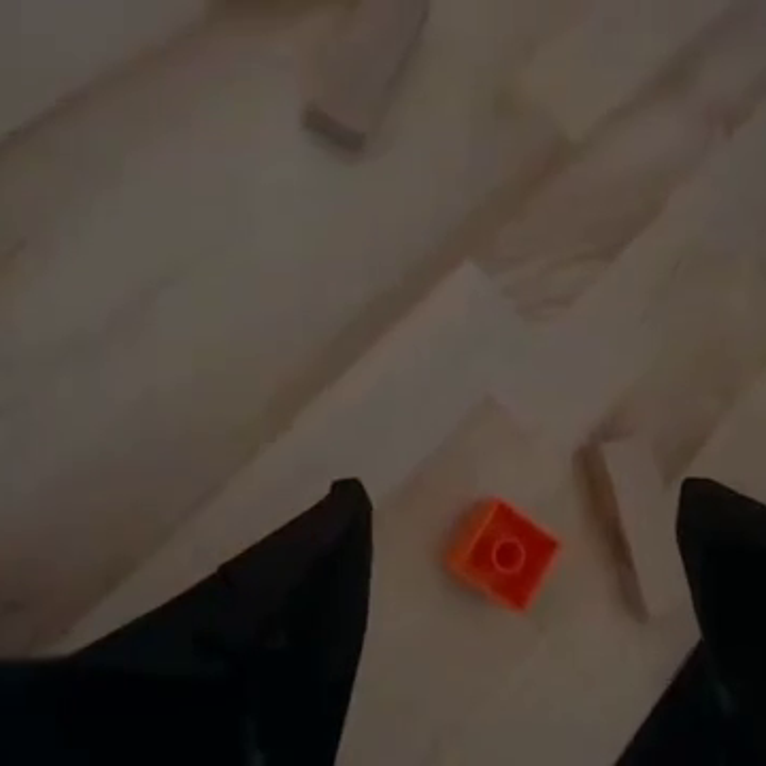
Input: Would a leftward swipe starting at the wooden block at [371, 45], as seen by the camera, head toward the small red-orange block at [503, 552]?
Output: no
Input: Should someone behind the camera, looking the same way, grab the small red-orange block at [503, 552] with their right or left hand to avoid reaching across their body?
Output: right
